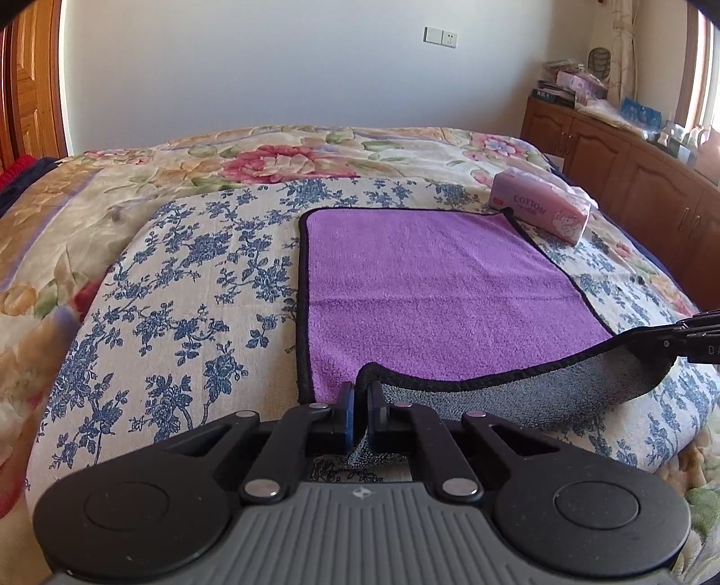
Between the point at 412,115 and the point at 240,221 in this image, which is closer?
the point at 240,221

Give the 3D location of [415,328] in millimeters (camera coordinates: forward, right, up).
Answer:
(244, 38, -12)

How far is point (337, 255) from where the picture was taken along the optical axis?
1.021 feet

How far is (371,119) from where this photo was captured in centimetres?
143.4

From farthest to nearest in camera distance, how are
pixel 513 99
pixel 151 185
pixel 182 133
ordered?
pixel 513 99, pixel 182 133, pixel 151 185

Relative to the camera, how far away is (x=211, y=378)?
0.196m

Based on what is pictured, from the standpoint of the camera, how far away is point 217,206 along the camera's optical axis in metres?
0.398

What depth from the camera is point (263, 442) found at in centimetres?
8.5

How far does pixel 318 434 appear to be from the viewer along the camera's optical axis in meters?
0.091

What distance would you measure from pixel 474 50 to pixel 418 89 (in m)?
0.388

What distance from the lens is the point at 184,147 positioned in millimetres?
662

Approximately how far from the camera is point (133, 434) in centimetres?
15.5

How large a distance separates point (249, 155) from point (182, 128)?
1.027 m

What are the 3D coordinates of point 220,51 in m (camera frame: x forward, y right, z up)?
(1.050, -0.636, 1.155)

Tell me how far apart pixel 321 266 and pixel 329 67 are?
1.420 meters

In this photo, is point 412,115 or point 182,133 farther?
point 412,115

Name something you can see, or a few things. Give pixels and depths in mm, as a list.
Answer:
- blue-flowered cloth (189, 288): 264 mm
- pink tissue box (542, 208): 415 mm
- wooden cabinet (630, 171): 930 mm
- grey underside (562, 391): 189 mm
- purple towel (432, 292): 279 mm

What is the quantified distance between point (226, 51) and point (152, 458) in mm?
1649
